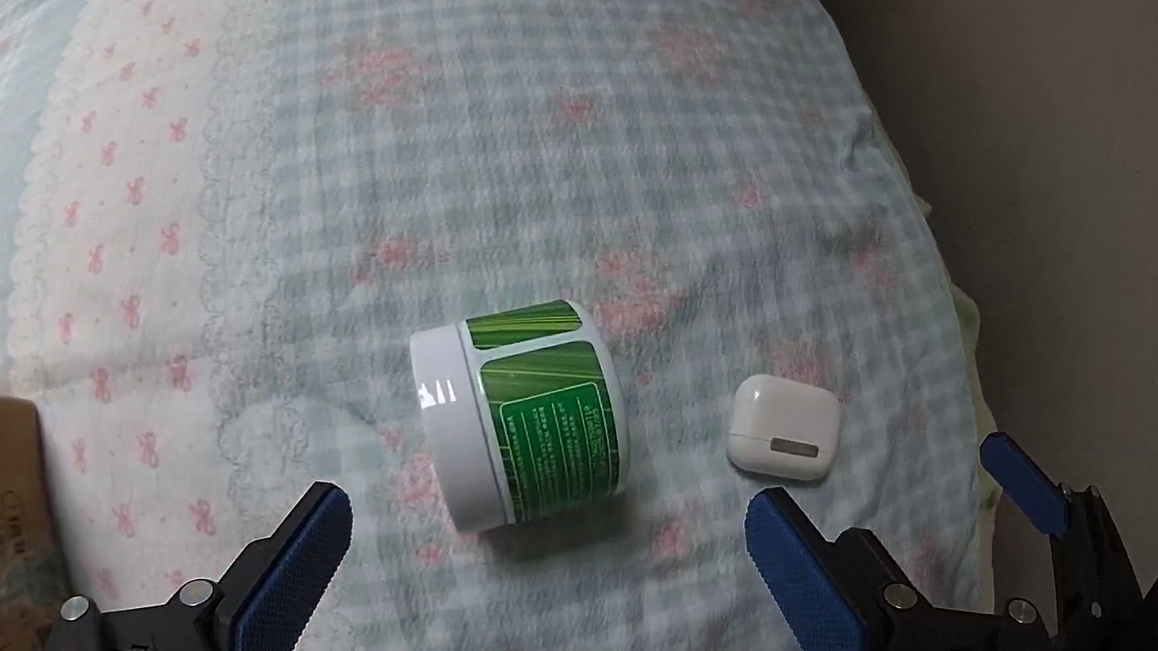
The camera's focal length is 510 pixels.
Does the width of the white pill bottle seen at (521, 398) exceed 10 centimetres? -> no
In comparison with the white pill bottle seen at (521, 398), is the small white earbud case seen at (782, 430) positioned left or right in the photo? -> right
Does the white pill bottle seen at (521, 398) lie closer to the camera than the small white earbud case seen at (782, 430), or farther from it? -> closer
